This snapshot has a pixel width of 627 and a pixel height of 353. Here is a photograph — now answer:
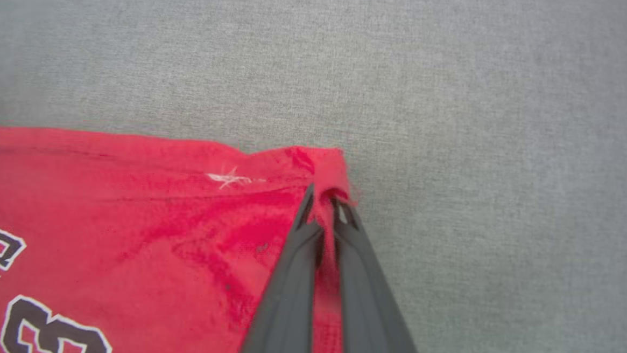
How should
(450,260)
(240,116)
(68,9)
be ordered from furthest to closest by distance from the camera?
(68,9), (240,116), (450,260)

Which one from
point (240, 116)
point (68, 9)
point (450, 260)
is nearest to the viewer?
point (450, 260)

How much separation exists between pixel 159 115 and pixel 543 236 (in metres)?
0.257

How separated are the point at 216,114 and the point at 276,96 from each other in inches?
1.67

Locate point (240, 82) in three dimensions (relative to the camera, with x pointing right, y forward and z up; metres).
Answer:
(-0.050, 0.183, 0.065)

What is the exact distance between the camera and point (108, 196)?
0.169m

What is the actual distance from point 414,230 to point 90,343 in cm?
20.7

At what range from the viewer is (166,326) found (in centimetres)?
15.3

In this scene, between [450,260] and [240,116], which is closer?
[450,260]

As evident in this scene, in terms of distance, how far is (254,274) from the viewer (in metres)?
0.151

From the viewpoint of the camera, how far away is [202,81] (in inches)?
7.31

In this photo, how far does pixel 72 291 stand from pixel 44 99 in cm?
14.2

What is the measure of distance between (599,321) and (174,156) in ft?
0.896

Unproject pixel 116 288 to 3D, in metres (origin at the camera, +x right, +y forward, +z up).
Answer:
(-0.120, 0.160, -0.068)

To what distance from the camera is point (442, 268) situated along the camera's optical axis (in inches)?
5.83

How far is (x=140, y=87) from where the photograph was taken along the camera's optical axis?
0.618ft

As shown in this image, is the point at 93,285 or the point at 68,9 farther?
the point at 68,9

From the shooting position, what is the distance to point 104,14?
210 mm

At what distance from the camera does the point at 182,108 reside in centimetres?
18.2

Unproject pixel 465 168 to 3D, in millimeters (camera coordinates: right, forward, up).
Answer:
(94, 158, 5)

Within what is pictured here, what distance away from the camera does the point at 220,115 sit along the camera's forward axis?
7.01 inches

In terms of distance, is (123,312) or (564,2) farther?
(564,2)

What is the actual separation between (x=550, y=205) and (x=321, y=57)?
17.4cm
